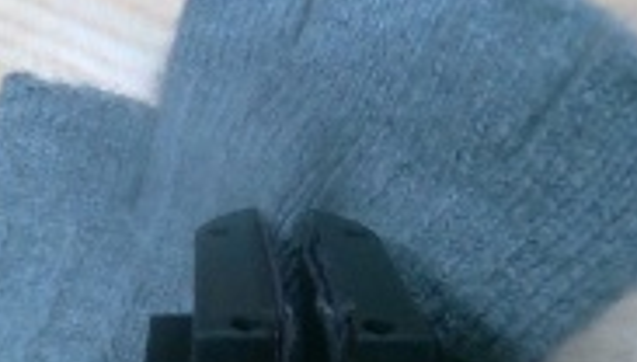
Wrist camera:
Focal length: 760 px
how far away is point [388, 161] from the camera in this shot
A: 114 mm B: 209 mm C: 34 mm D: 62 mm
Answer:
A: 114 mm
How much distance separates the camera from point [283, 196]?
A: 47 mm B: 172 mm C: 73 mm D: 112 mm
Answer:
D: 112 mm
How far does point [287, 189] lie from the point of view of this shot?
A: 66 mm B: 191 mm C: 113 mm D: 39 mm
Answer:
C: 113 mm
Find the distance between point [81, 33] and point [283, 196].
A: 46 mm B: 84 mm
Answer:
B: 84 mm
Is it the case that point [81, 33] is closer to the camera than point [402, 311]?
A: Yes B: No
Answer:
B: No
